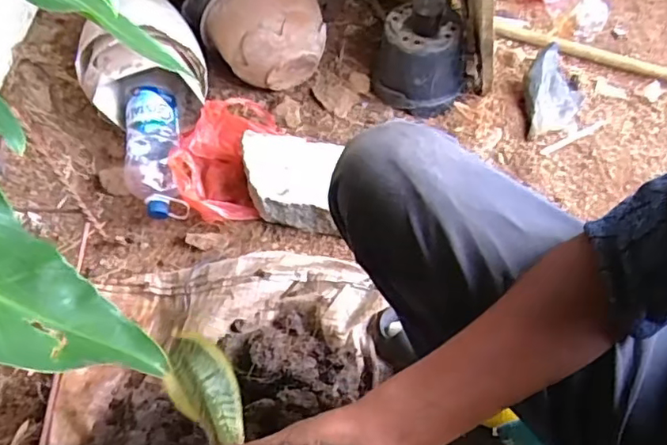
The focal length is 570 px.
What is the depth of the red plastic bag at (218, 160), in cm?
93.5
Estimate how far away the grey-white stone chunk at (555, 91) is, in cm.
100.5
